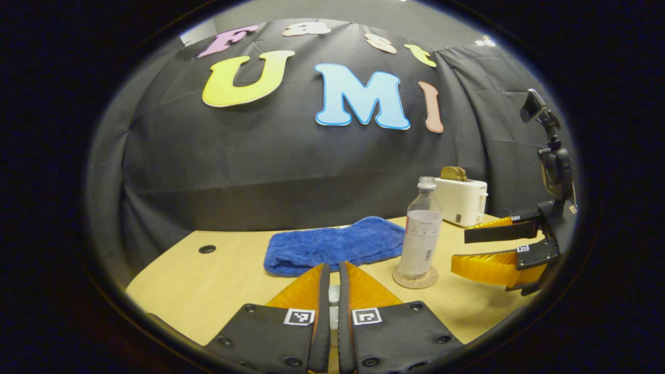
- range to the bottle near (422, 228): 217 millimeters
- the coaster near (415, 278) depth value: 236 millimeters
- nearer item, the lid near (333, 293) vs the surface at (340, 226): The lid near (333, 293)
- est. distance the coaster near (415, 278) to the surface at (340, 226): 366 millimeters
